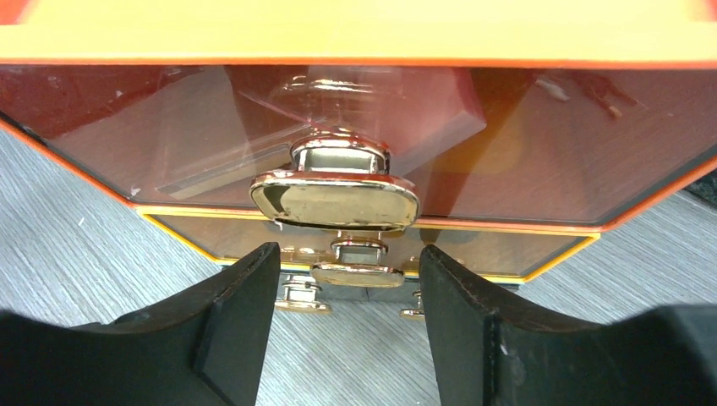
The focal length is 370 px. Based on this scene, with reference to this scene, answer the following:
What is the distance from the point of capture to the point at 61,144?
9.2cm

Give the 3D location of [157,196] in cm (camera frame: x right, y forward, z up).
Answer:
(-6.5, 12.0, 0.4)

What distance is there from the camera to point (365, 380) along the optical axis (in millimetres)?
237

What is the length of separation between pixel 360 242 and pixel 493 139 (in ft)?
0.242

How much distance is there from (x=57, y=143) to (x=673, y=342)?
12.5cm

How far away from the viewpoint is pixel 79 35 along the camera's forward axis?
0.067m

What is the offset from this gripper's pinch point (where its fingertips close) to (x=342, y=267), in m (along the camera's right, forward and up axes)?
(-0.002, 0.002, -0.007)

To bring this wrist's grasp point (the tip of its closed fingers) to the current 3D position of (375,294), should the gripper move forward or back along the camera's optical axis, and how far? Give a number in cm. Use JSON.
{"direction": "forward", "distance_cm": 9.3}

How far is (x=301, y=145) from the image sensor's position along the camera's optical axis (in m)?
0.083

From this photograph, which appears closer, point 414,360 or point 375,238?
point 375,238

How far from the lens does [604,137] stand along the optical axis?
0.074 m

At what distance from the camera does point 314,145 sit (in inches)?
3.19

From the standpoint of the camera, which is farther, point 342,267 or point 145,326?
point 342,267

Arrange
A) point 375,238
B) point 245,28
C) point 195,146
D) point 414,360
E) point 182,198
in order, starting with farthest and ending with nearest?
point 414,360 → point 375,238 → point 182,198 → point 195,146 → point 245,28

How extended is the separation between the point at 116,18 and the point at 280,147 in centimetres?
4.0

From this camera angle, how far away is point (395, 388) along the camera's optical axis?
0.234 meters

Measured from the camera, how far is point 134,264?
0.283 m

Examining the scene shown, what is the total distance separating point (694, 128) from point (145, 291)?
311mm

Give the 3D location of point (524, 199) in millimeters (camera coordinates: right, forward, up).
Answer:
(48, 102, 2)

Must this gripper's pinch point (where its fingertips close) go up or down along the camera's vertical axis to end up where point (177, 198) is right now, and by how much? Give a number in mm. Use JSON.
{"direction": "up", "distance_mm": 21}

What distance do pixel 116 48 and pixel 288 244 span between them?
4.16 inches

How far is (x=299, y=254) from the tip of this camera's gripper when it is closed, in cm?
3.3

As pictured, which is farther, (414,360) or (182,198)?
(414,360)

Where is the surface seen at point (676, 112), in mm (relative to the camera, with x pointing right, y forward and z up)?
(59, 66, 17)

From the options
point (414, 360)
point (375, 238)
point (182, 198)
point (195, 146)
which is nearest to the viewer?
point (195, 146)

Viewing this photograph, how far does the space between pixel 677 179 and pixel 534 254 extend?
62 millimetres

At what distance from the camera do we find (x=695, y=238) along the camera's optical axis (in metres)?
0.259
